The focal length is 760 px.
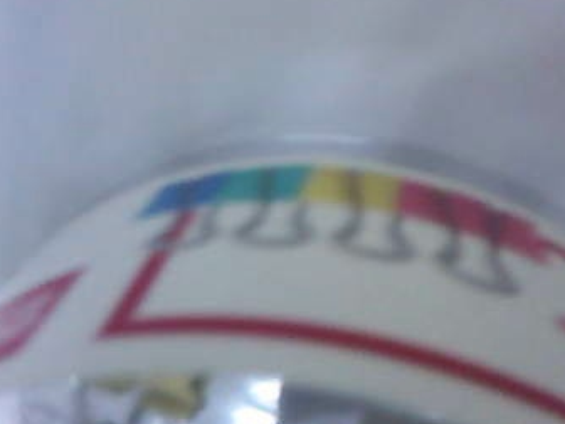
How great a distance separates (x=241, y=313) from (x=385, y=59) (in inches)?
1.26

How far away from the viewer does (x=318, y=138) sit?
0.088 metres

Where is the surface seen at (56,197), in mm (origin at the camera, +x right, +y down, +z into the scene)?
(-29, -2, 99)

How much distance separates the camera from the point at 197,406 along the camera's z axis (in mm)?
103

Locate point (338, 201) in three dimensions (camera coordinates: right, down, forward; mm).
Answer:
(6, -1, 82)

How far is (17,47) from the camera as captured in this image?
3.55 inches

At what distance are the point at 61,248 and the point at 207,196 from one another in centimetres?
2.1

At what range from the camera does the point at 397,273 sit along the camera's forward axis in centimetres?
7.6

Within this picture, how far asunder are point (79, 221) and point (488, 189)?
5.0 cm

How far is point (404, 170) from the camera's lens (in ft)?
0.282

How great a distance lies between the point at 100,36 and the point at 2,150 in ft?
0.071

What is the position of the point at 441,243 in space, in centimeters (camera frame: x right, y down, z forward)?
(1.6, 0.3, 7.9)

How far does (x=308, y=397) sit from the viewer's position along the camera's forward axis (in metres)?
0.099

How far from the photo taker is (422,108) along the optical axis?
85 mm

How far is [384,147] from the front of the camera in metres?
0.088

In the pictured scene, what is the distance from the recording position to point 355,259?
7.6 cm

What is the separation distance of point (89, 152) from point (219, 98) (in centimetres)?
1.9

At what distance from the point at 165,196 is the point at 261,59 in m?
0.019
